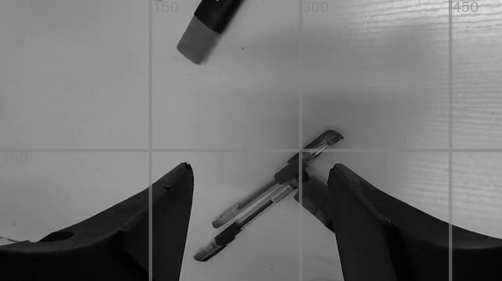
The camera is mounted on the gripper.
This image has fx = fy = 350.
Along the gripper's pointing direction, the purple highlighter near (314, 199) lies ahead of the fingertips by 45 mm.
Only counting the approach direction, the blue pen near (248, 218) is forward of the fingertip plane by 51 mm.
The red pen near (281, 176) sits 131 mm from the gripper's fingertips.
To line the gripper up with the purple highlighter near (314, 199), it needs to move 39 mm right.
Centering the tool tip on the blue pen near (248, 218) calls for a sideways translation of 13 mm left.
